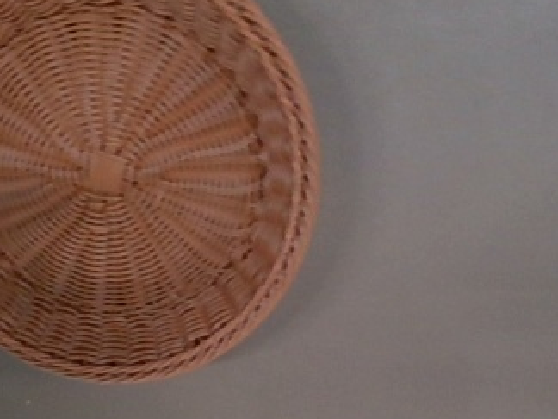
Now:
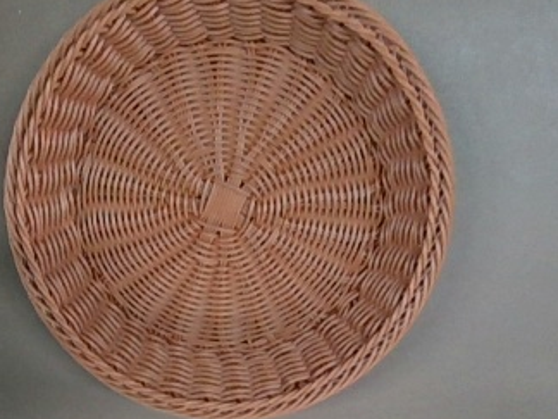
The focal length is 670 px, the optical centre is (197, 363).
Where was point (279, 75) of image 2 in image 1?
[139, 36]
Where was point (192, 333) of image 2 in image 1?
[98, 300]
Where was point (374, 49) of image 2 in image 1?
[213, 2]
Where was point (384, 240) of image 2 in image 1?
[267, 190]
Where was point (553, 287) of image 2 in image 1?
[449, 217]
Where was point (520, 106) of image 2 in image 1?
[390, 36]
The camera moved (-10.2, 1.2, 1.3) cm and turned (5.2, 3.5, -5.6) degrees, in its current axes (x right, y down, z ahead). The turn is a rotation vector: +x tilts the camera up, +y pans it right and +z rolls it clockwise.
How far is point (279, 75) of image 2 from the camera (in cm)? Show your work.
In image 1: (139, 36)
Lens distortion: small
Corrected for the turn = (139, 36) rotated by (-5.2, -3.5, 5.6) degrees = (129, 101)
Parallax in x = 129 − 279 = -150 px
Pixels from centre = 129 − 197 = -68 px
Depth = (focal length × move right − pixels from centre × move ahead) / parallax = (670 × (-10.2) − (-68) × 1.3) / (-150) = (-6834 − (-88.4)) / (-150) = -6745.6 / (-150) = 45.0 cm
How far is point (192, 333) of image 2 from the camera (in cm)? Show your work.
In image 1: (98, 300)
Lens distortion: small
Corrected for the turn = (98, 300) rotated by (-5.2, -3.5, 5.6) degrees = (60, 349)
Parallax in x = 60 − 192 = -132 px
Pixels from centre = 60 − 197 = -137 px
Depth = (focal length × move right − pixels from centre × move ahead) / parallax = (670 × (-10.2) − (-137) × 1.3) / (-132) = (-6834 − (-178.1)) / (-132) = -6655.9 / (-132) = 50.4 cm
